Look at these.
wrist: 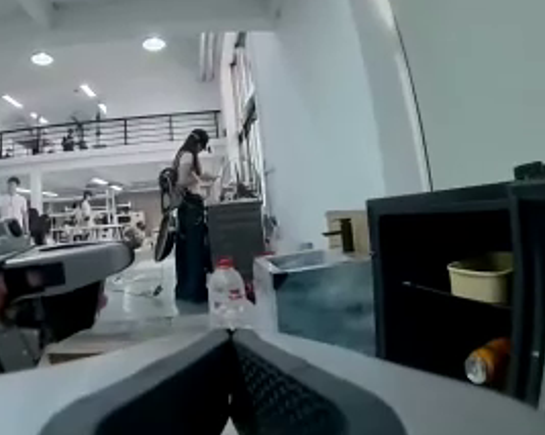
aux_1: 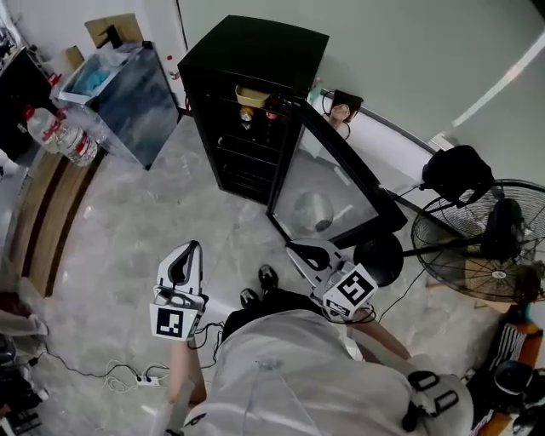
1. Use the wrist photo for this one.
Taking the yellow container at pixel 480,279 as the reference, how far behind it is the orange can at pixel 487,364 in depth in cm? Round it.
The orange can at pixel 487,364 is more remote from the camera than the yellow container at pixel 480,279 by 9 centimeters.
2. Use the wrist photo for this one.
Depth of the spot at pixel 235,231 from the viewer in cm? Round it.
Relative to the camera, the spot at pixel 235,231 sits at a depth of 255 centimeters.
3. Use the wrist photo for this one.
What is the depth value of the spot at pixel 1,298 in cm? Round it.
Along the camera's viewing axis, the spot at pixel 1,298 is 19 centimeters out.
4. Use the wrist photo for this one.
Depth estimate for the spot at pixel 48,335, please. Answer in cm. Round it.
Along the camera's viewing axis, the spot at pixel 48,335 is 23 centimeters out.
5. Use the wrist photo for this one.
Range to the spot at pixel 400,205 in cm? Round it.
The spot at pixel 400,205 is at a depth of 54 centimeters.
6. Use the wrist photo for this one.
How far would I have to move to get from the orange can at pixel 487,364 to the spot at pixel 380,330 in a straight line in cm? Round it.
Straight-line distance, the orange can at pixel 487,364 to the spot at pixel 380,330: 22 centimeters.
